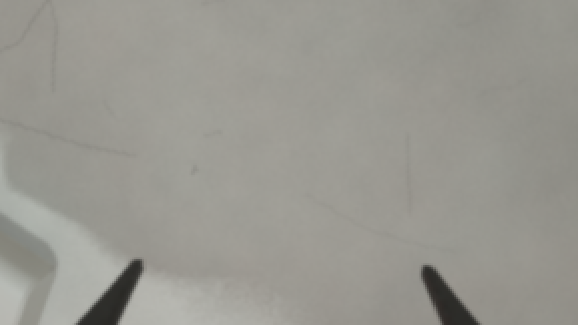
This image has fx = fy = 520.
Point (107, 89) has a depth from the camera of 12.6 centimeters.
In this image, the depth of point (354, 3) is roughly 11.8 centimeters.
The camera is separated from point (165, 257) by 13.4 centimeters.
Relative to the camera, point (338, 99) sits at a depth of 12.3 centimeters.
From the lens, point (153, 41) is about 12.3 centimeters away.
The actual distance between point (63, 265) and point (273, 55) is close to 8.3 centimeters.
